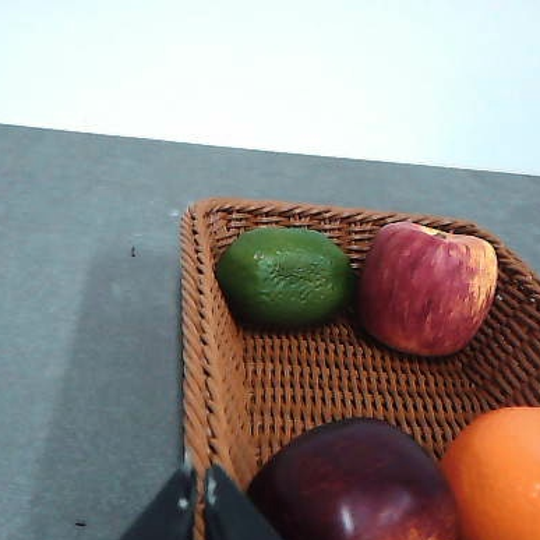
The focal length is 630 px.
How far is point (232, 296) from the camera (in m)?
0.35
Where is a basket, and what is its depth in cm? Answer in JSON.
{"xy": [299, 384], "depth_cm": 33.3}
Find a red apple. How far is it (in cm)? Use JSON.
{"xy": [429, 285], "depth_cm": 32.7}
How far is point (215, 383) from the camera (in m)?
0.24
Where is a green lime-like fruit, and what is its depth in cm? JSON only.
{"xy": [283, 276], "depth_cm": 34.3}
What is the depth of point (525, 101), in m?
0.70
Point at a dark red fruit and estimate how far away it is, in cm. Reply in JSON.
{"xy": [353, 505], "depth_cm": 19.1}
